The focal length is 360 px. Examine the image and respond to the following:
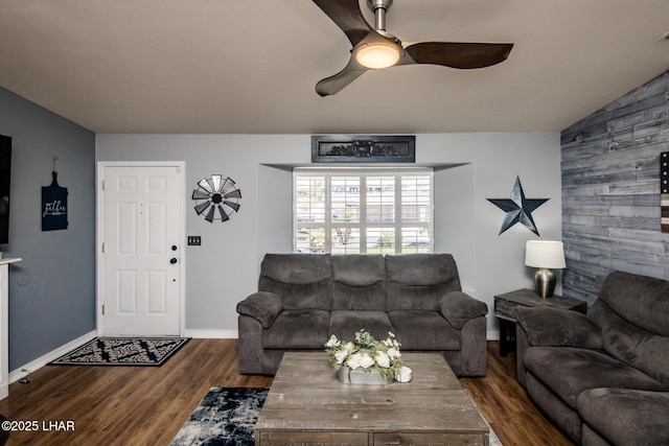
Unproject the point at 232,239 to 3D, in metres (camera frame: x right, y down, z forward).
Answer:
(-1.18, 0.19, 4.14)

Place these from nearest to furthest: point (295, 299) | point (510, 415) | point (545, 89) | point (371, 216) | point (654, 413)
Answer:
1. point (654, 413)
2. point (510, 415)
3. point (545, 89)
4. point (295, 299)
5. point (371, 216)

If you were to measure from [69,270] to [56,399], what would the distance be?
1.44 meters

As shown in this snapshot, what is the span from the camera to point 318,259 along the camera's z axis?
3865mm

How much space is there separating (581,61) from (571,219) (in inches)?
72.6

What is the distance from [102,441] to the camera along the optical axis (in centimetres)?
225

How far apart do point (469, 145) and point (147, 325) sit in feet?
13.9

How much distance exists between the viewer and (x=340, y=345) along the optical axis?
7.37 feet

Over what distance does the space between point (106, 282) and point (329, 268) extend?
103 inches

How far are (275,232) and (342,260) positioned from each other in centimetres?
101

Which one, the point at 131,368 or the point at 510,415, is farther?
the point at 131,368

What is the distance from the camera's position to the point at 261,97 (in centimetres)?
321

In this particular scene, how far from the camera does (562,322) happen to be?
109 inches

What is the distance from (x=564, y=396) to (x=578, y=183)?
236 centimetres

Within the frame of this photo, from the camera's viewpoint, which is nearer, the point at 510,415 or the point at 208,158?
the point at 510,415

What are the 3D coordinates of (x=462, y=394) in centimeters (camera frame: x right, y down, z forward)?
(72, 96, 201)

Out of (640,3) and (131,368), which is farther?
(131,368)

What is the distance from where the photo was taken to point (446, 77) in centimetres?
286

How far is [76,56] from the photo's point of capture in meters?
2.53

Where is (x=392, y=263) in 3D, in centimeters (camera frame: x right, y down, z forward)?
(62, 43, 381)

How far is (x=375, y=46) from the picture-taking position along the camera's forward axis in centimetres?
162

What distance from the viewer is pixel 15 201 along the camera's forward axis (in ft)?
10.1

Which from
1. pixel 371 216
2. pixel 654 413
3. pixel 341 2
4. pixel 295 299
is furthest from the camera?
pixel 371 216
